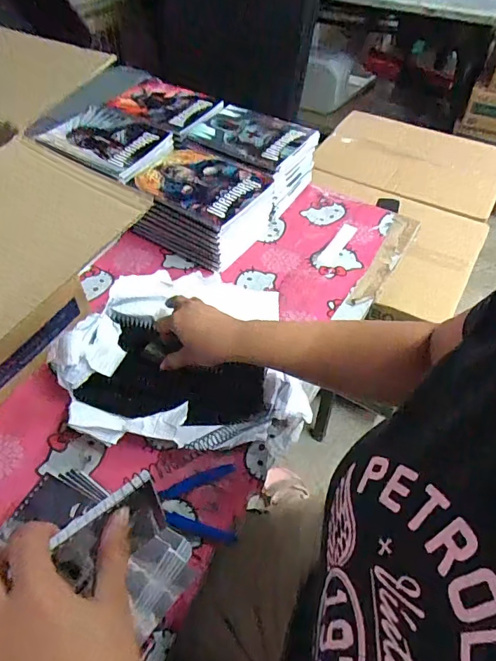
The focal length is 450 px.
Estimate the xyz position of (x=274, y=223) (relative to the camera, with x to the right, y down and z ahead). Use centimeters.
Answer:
(4.9, -19.8, 84.2)

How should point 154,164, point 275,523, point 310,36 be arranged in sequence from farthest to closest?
point 310,36 > point 154,164 > point 275,523

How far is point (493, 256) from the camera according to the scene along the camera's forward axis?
183.4 cm

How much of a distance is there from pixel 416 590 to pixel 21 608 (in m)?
0.198

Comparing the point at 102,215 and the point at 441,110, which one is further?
the point at 441,110

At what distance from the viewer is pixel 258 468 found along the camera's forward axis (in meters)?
0.557

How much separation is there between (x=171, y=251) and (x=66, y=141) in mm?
271

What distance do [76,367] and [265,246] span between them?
405mm

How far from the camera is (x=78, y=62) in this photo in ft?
1.927

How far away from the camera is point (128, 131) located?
81.4cm

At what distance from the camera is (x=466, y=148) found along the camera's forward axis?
1359 mm

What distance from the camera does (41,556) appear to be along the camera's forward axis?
25.7 centimetres

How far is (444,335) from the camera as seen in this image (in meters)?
0.430

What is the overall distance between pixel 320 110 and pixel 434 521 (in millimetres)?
2455

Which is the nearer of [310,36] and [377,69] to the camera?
[310,36]

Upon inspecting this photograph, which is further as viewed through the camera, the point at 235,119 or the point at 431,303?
the point at 431,303

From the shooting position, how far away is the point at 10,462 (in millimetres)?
552

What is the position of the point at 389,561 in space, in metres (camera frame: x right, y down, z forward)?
(0.070, 0.115, 0.226)

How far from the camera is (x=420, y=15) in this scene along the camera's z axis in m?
1.678

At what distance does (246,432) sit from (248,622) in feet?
0.683

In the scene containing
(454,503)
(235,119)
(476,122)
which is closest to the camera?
(454,503)

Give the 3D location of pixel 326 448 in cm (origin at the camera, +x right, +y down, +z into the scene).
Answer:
(23.3, 34.9, 134.3)

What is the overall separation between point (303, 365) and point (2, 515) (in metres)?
0.382
